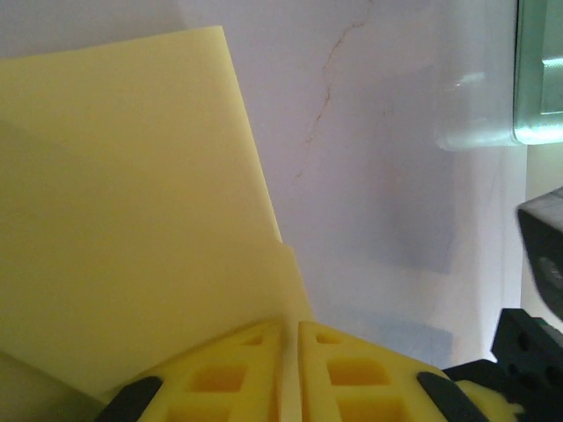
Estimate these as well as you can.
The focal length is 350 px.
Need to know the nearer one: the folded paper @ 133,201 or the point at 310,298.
The folded paper @ 133,201, I think.

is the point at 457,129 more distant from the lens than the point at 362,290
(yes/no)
yes

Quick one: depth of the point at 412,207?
Estimated at 7.2 inches.

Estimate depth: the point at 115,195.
It's 2.6 inches away.

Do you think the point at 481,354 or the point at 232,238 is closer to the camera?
It's the point at 232,238.

